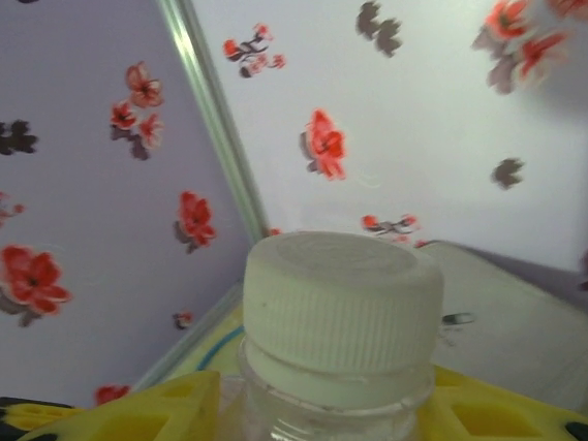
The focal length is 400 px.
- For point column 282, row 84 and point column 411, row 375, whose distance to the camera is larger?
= point column 282, row 84
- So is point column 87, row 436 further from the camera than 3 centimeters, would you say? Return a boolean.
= True
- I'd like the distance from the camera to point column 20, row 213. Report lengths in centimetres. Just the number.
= 52.6
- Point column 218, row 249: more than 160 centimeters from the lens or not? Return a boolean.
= False
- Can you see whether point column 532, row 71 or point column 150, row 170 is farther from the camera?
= point column 150, row 170
